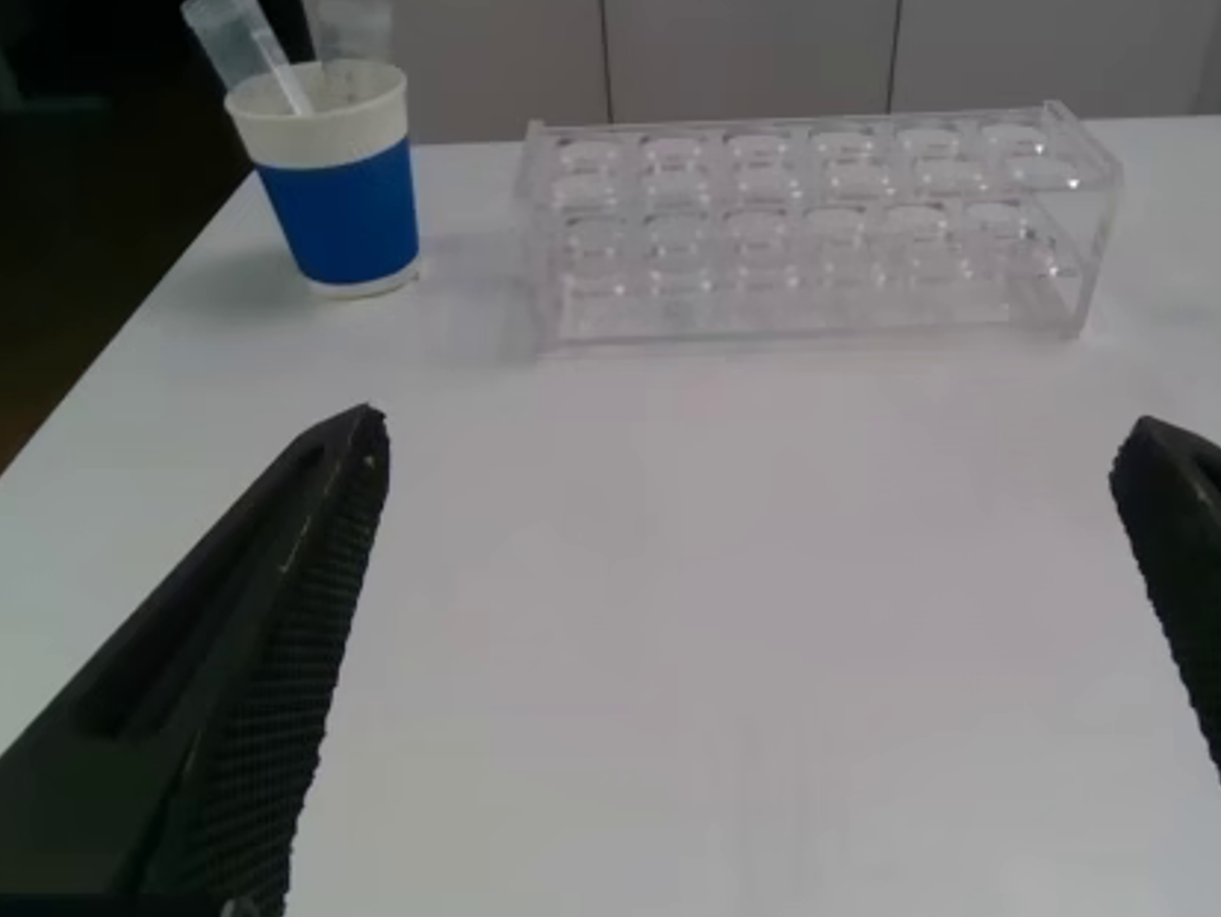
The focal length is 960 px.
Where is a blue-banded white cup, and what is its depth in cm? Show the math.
Pixel: (328, 154)
Endpoints: (314, 67), (332, 293)
Size in the image = sqrt((332 - 314)**2 + (293 - 67)**2) = 227 px
True size ~ 10.4 cm
Distance from the camera = focal length * true size / size in the image = 960 * 10.4 / 227 = 44.0 cm
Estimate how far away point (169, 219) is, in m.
2.341
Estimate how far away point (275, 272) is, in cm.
48.4
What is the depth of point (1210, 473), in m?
0.107
